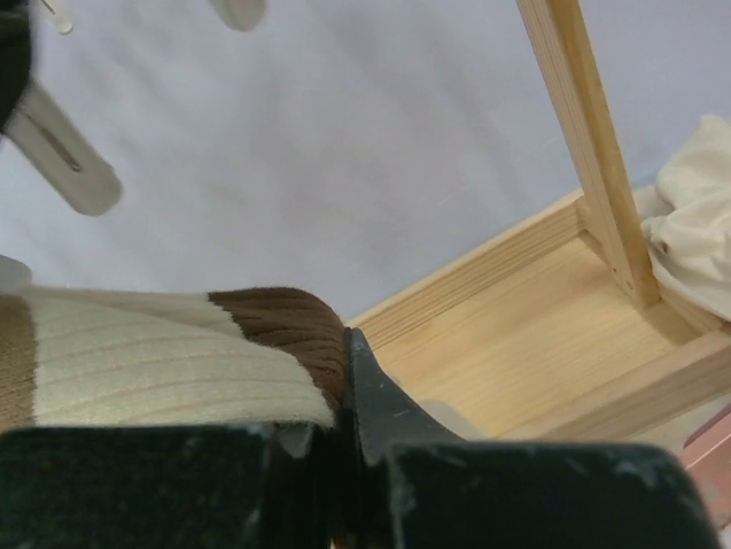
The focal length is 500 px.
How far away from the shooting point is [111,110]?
19.33 inches

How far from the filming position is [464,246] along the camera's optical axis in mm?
628

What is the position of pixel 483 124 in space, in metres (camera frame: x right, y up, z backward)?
(0.127, 0.163, -0.545)

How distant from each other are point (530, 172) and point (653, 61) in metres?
0.159

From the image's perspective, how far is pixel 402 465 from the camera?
0.035 meters

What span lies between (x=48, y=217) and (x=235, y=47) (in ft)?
0.957

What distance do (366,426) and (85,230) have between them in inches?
23.21

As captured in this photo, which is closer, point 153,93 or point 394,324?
point 153,93

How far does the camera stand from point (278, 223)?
58.6 cm

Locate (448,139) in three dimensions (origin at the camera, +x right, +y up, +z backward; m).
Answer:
(0.090, 0.148, -0.551)

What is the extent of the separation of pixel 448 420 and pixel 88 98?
0.477m

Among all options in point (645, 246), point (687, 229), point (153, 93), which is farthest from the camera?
point (153, 93)

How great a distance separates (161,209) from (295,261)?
0.169 meters

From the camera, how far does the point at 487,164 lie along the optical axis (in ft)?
1.877

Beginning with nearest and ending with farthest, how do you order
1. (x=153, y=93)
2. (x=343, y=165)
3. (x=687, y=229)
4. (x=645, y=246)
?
(x=687, y=229) → (x=645, y=246) → (x=153, y=93) → (x=343, y=165)

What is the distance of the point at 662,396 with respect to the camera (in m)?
0.366

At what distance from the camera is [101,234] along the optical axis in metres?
0.566

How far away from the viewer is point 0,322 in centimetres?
9.1

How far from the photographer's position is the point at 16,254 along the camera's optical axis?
566 mm

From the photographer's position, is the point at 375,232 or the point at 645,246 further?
the point at 375,232

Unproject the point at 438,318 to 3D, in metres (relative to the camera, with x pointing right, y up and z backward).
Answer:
(0.083, -0.051, -0.576)

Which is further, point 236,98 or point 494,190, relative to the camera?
point 494,190

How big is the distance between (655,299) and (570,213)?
0.432ft
